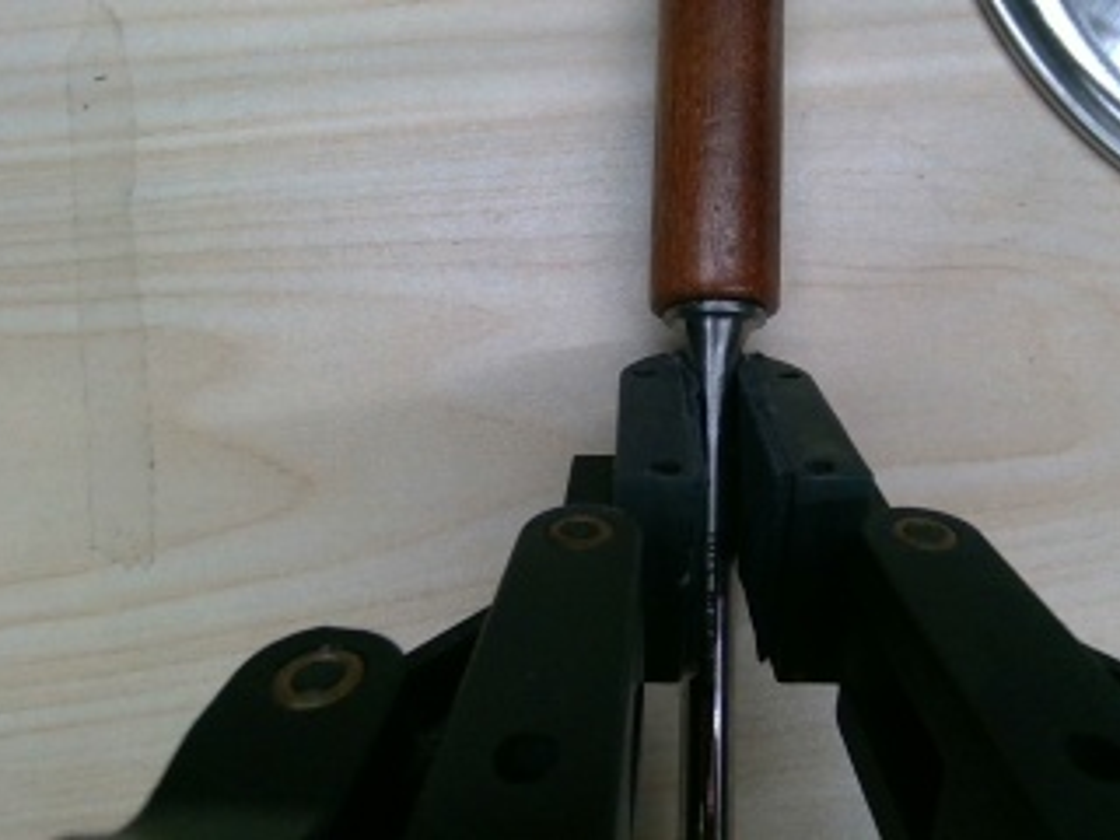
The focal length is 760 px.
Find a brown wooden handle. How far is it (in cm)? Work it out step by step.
Position in the image: (715, 176)
Opposite edges: (657, 156), (780, 158)
Apparent size = √((780 − 657)² + (158 − 156)²) = 123 px
Physical size ≈ 1.5 cm
Distance = focal length × physical size / apparent size = 760 × 1.5 / 123 = 9.3 cm
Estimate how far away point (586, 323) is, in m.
0.114
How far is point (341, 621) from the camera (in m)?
0.109
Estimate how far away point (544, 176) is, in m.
0.116
